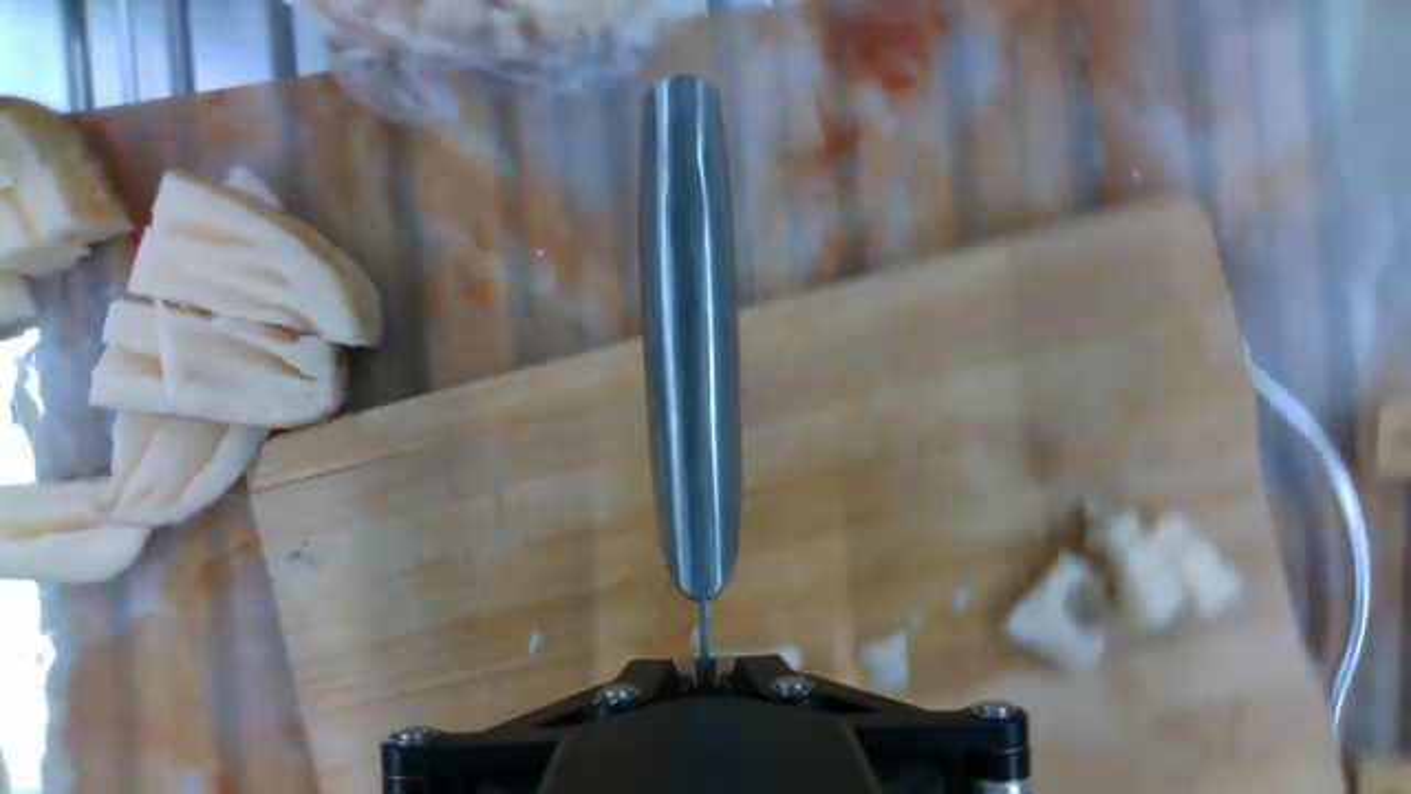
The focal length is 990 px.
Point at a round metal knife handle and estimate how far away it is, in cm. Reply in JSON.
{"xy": [684, 201], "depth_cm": 15.9}
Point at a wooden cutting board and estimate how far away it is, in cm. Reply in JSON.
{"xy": [1010, 378], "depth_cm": 33.1}
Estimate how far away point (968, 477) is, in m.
0.332
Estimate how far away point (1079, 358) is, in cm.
32.9
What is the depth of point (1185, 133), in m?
0.343
